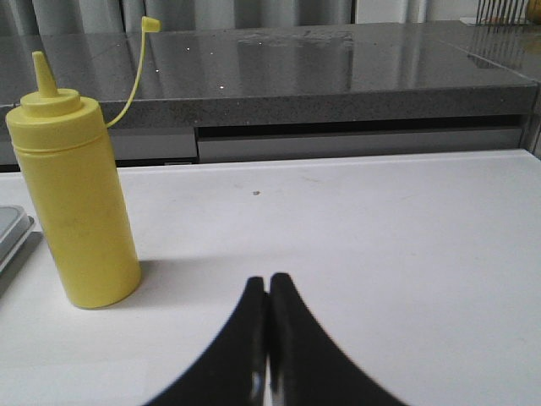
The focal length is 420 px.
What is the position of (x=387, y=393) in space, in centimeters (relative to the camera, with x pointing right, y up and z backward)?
(1.8, -3.1, -6.4)

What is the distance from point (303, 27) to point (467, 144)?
61.0 cm

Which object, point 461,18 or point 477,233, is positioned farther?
point 461,18

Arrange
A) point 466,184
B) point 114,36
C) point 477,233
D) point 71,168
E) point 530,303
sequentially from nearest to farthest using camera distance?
point 71,168, point 530,303, point 477,233, point 466,184, point 114,36

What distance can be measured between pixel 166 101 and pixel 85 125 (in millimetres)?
266

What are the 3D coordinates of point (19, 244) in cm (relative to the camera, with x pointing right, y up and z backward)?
(-23.7, -4.8, -40.0)

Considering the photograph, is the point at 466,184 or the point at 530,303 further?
the point at 466,184

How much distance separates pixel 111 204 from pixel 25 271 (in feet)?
0.489

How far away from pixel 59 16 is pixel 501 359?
1204 mm

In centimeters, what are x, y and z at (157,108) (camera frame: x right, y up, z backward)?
(-14.4, 11.0, -54.4)

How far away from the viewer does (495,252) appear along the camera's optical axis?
1.288 ft

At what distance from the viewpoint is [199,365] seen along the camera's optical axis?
0.237 ft

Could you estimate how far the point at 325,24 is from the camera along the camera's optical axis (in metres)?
1.102

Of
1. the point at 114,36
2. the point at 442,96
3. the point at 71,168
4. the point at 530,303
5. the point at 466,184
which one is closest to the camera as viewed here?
the point at 71,168

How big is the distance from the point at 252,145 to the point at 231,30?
0.581 m

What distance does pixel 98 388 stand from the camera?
28.4 cm

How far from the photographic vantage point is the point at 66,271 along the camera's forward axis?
330 millimetres

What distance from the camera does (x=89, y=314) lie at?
0.344m

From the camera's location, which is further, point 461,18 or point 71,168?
point 461,18

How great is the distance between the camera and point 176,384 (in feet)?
0.218

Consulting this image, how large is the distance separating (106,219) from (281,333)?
0.268m

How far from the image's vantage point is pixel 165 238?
436mm

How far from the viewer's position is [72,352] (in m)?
0.311
